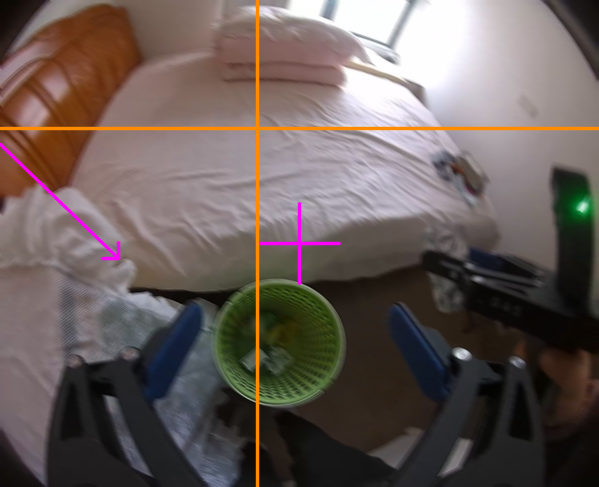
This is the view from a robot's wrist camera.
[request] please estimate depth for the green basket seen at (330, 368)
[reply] approximately 17.1 inches
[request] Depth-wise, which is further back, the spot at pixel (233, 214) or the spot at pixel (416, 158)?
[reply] the spot at pixel (416, 158)
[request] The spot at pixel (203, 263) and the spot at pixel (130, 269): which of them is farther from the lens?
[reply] the spot at pixel (203, 263)
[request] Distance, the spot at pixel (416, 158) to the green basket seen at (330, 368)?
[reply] approximately 35.1 inches
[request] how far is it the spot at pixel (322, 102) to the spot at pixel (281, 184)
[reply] approximately 22.2 inches
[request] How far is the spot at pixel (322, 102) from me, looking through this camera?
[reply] approximately 35.2 inches
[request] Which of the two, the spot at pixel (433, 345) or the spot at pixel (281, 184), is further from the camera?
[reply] the spot at pixel (281, 184)
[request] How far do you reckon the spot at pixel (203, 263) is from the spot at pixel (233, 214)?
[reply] approximately 5.6 inches
